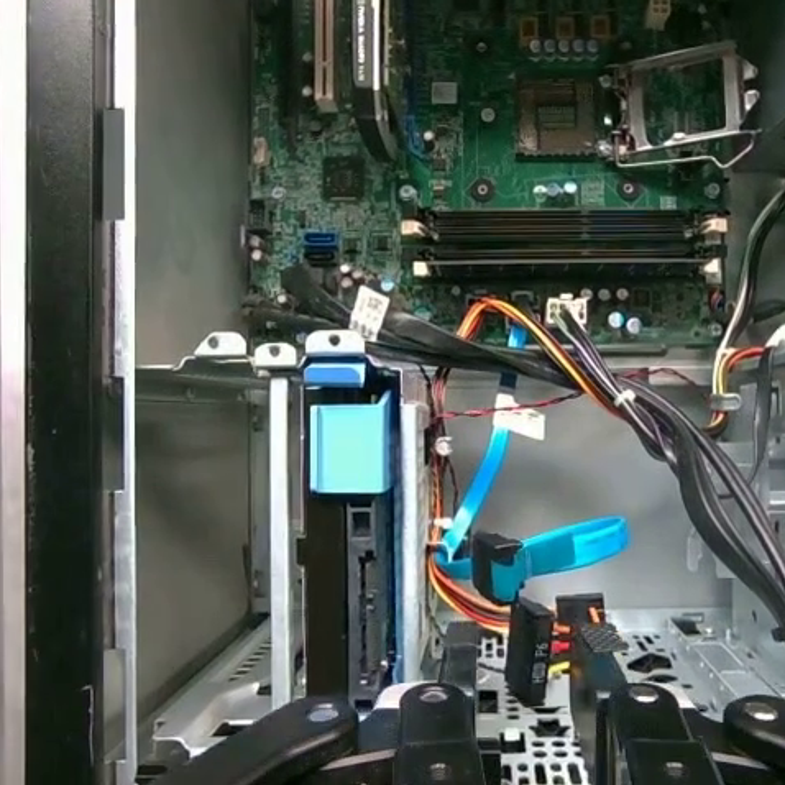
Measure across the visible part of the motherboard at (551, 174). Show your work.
True size ≈ 24.3 cm
Opposite edges: (252, 174), (725, 174)
Apparent size = 725 − 252 = 473 px
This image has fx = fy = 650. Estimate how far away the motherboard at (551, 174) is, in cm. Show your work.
Distance from the camera = focal length × true size / apparent size = 650 × 24.3 / 473 = 33.4 cm
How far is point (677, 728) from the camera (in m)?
0.105
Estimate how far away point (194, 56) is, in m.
0.268
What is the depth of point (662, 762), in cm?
9.2
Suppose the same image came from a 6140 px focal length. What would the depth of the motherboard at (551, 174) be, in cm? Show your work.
Distance from the camera = focal length × true size / apparent size = 6140 × 24.3 / 473 = 315.4 cm
